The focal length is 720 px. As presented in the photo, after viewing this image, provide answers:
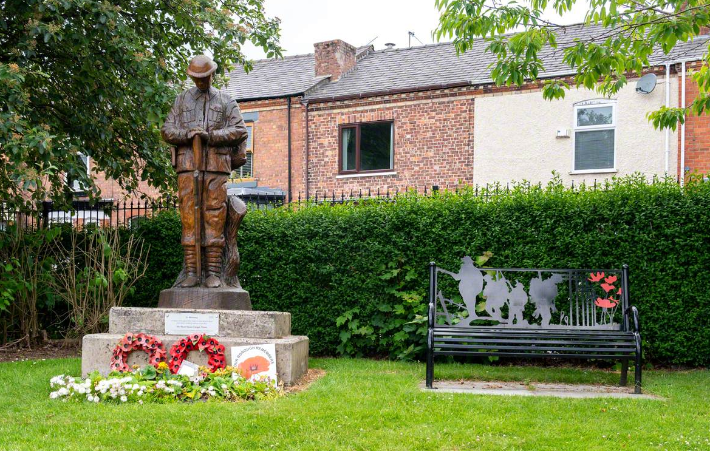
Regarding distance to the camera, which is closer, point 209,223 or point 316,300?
point 209,223

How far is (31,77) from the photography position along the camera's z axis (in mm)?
9123

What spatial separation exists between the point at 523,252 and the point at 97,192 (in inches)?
218

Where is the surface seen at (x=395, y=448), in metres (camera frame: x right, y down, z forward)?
(0.26, 1.46, 4.71)

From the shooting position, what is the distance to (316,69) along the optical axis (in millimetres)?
20374

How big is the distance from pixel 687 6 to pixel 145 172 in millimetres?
8581

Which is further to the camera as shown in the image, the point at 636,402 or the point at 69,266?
the point at 69,266

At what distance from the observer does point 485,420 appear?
537cm

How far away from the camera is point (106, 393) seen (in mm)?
6067

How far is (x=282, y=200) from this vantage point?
1741 centimetres

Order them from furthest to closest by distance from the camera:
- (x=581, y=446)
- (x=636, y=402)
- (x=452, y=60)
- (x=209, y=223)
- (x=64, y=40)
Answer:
(x=452, y=60)
(x=64, y=40)
(x=209, y=223)
(x=636, y=402)
(x=581, y=446)

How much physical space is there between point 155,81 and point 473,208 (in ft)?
14.2

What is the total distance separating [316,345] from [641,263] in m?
4.12

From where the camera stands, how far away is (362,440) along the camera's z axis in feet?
16.0

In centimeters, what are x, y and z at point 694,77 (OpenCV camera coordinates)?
(398, -173, 847)

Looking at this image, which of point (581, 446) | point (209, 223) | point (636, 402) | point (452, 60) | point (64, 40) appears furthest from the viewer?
point (452, 60)

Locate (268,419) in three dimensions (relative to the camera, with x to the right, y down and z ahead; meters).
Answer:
(-0.65, 1.44, 5.37)

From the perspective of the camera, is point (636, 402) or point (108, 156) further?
point (108, 156)

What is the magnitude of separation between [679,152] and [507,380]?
9.67 meters

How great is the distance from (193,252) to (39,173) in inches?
72.0

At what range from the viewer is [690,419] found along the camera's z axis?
556 cm

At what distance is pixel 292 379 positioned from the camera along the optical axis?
22.5ft

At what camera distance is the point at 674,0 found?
6.92 meters
